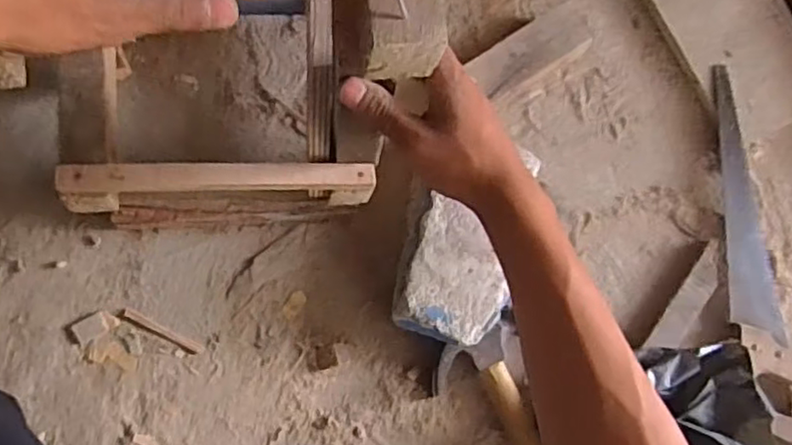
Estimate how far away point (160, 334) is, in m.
0.63
